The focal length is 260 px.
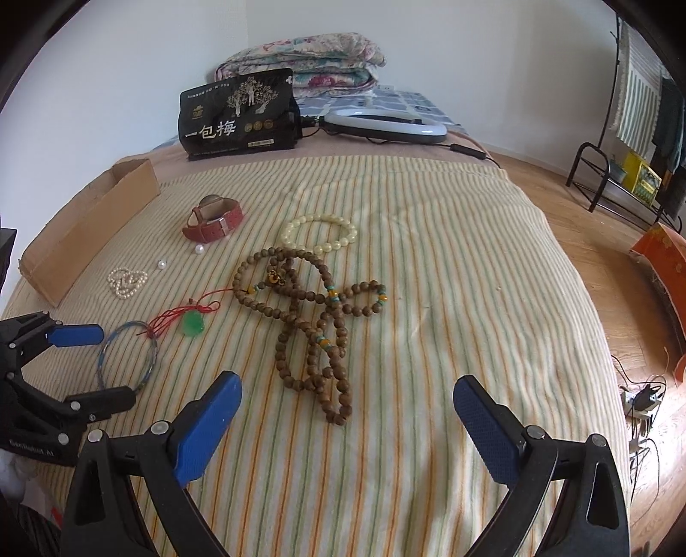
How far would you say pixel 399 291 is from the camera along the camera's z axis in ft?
0.612

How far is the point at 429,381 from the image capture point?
143 mm

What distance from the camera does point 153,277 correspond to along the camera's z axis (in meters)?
0.200

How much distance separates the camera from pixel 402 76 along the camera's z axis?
1101mm

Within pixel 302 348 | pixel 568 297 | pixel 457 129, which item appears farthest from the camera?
pixel 457 129

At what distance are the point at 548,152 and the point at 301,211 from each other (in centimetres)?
198.8

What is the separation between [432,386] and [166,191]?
0.435 m

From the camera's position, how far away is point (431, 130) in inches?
15.28

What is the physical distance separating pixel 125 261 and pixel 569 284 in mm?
474

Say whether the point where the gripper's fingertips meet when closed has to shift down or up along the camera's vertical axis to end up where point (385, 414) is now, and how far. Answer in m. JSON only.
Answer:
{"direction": "down", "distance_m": 0.027}

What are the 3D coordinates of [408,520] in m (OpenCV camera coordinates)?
(0.032, 0.112, 0.095)

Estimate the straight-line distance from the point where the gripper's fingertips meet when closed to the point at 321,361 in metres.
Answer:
0.030

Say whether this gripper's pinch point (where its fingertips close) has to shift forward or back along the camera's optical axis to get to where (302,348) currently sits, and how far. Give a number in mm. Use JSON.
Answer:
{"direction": "forward", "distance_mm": 31}

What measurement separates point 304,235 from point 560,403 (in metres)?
0.245

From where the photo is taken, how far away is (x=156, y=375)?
0.143 metres

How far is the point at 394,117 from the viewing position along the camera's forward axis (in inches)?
20.37

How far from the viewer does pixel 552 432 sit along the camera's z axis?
0.370 ft

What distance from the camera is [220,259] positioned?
0.691ft

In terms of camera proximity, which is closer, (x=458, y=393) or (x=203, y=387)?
(x=458, y=393)

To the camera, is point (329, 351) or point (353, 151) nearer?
point (329, 351)

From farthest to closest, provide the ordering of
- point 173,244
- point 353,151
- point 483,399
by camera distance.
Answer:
1. point 353,151
2. point 173,244
3. point 483,399

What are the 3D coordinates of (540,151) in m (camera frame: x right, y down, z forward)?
(1.355, -1.019, 1.232)

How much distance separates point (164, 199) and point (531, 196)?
4.655 feet

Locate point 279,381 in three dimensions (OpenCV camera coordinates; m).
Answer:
(-0.038, 0.049, 0.146)

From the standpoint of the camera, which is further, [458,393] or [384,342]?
[384,342]

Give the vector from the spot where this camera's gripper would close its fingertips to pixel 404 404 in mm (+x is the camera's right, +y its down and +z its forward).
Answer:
(32, 23, 6)

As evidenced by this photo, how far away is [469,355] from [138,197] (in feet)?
1.453
